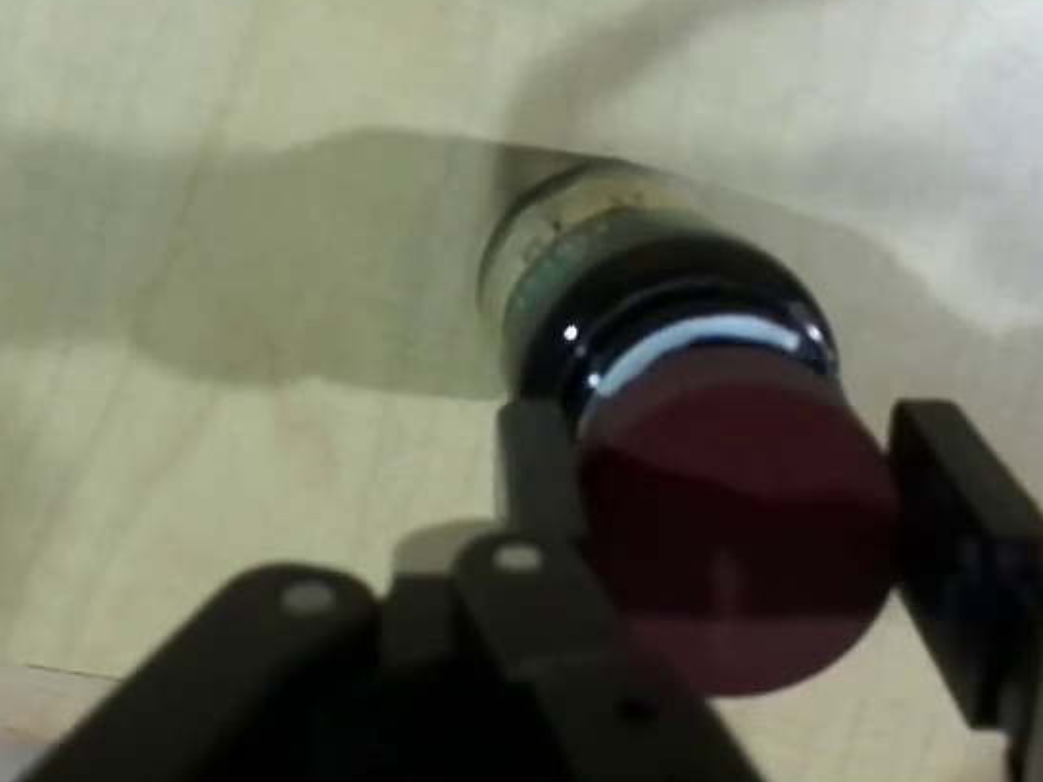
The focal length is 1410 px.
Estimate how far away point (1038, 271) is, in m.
0.267
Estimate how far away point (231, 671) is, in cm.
10.8
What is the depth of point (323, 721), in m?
0.111
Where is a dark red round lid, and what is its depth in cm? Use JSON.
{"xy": [744, 506], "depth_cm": 16.5}
